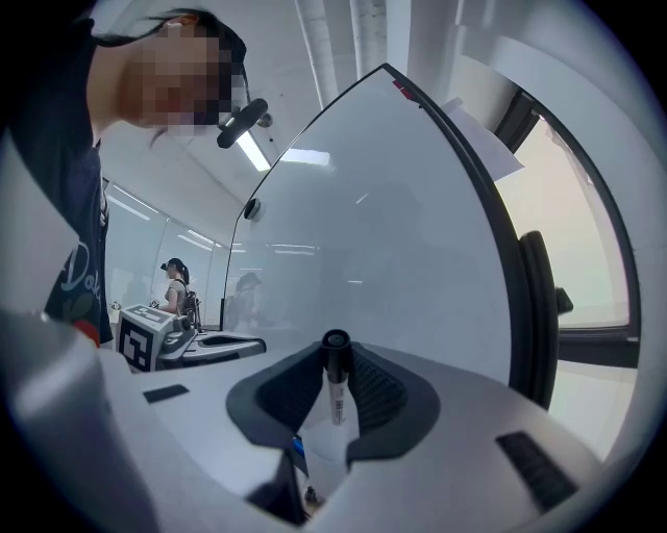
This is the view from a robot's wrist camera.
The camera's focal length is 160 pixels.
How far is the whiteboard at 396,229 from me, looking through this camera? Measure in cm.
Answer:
17.4 cm.
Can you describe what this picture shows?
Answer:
A gripper holds a marker pen in front of a large whiteboard, with a person in a dark top close by on the left and another person wearing a cap in the background.
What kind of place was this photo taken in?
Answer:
A bright indoor room, like an office
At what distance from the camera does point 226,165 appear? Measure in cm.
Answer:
218.4 cm.
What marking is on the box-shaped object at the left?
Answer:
A black and white square code pattern
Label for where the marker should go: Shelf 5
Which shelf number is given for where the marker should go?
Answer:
The marker should go on shelf 5.
